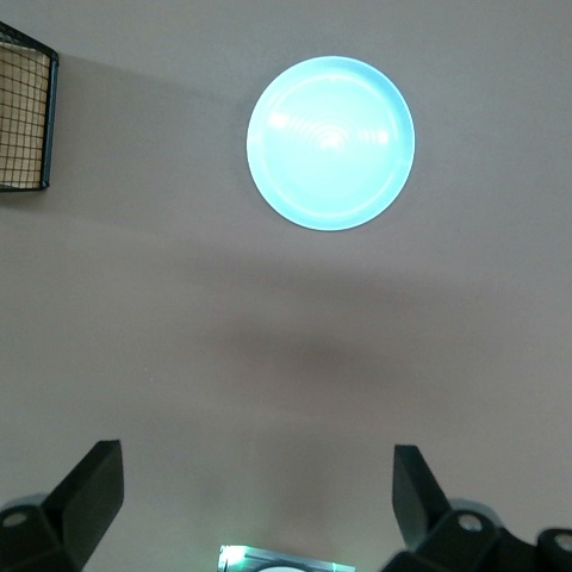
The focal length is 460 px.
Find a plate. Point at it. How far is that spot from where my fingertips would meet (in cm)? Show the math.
Where the fingertips would meet: at (262, 455), depth ~ 16.4 cm
Plate: at (330, 130), depth ~ 52.1 cm
Forward = object depth - fingertip depth = 52.1 - 16.4 = 35.7 cm
Right of the fingertips ~ 5.4 cm
Down from the fingertips ~ -23.8 cm
Distance = sqrt(forward**2 + right**2 + down**2) = sqrt(35.7**2 + 5.4**2 + (-23.8)**2) = 43.2 cm
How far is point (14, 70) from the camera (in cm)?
47.7
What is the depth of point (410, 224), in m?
0.54
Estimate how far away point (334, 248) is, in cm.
55.4
